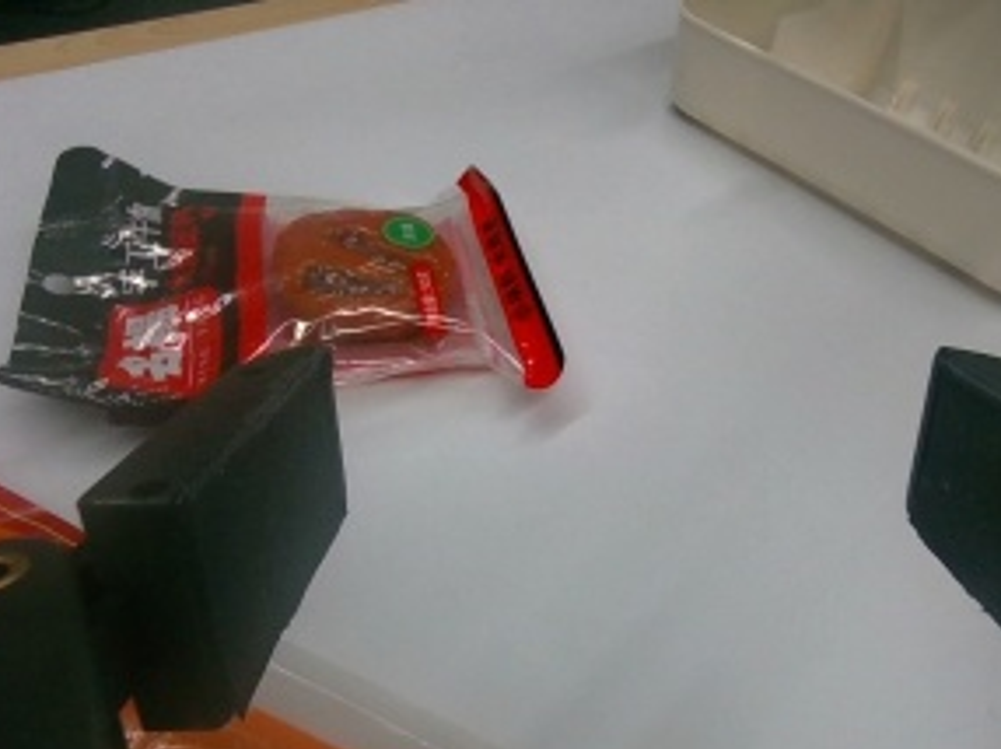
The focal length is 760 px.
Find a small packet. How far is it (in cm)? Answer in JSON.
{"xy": [187, 281], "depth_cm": 24.0}
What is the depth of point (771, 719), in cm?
19.0
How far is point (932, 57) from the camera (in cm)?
41.4
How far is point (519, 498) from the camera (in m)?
0.221
